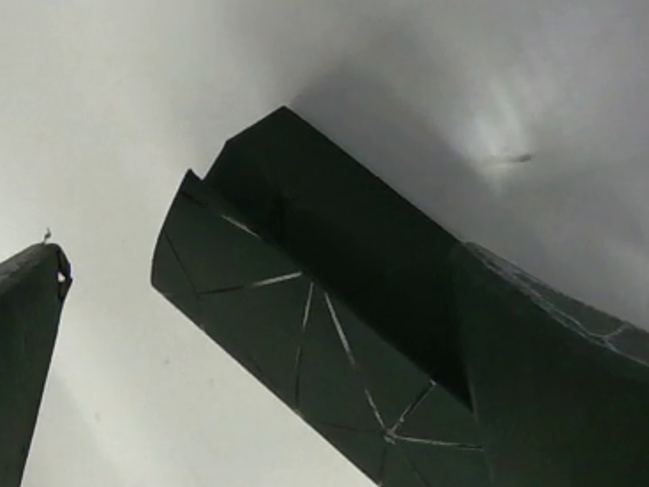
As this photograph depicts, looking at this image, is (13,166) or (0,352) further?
(13,166)

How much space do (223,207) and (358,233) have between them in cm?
3.1

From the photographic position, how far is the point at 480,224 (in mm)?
167

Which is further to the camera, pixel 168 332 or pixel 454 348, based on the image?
pixel 168 332

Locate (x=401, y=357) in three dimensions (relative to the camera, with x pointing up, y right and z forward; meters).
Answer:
(-0.022, 0.015, 0.142)

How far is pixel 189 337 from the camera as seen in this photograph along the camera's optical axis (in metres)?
0.24

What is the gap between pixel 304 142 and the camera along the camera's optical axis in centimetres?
17.0

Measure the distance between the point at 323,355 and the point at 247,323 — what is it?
0.02 metres

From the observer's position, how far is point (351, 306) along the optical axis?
5.72 inches

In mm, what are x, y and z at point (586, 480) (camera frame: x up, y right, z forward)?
(-30, 33, 94)

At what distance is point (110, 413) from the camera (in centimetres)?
29.8

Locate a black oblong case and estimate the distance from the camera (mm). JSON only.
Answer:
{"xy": [351, 316], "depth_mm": 145}

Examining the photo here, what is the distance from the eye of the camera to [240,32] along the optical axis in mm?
174

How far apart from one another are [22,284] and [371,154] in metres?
0.09

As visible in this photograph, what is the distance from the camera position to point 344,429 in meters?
0.16

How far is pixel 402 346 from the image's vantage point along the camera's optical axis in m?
0.14

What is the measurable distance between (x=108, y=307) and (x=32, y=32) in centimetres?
10.6
